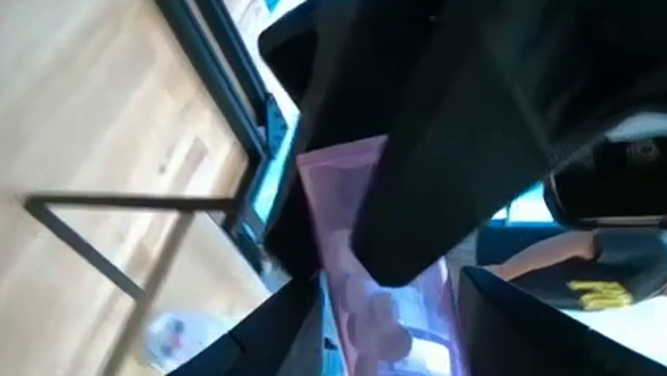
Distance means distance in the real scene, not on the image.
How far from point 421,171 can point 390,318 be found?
29 millimetres

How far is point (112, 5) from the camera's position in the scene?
1.437ft

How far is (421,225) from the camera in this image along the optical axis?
0.292 feet

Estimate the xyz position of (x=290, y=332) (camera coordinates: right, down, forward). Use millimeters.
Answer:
(-6, 21, 74)

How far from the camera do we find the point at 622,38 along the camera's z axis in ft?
0.336

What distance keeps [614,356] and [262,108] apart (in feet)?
1.971

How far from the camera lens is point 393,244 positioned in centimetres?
8.9

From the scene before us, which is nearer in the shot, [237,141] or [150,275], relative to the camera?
[150,275]

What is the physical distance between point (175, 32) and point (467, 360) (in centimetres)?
48.9

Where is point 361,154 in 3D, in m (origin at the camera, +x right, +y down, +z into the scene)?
(0.006, -0.006, 0.098)

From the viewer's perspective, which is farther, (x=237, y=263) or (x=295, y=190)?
(x=237, y=263)

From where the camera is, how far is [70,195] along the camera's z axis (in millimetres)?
398

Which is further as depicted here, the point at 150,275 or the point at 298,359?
the point at 150,275

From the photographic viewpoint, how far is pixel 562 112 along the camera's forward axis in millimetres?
99

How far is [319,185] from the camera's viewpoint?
3.83 inches

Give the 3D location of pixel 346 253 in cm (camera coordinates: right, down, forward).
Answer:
(0.3, 1.2, 9.7)

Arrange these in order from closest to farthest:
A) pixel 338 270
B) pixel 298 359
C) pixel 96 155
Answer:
1. pixel 298 359
2. pixel 338 270
3. pixel 96 155

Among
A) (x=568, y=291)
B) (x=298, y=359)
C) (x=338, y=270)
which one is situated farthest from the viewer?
(x=568, y=291)

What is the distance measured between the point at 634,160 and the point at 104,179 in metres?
0.404

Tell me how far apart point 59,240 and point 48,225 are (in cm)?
1.6

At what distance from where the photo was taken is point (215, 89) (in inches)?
22.26

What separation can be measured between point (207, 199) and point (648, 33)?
262 mm

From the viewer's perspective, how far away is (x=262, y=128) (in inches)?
25.22
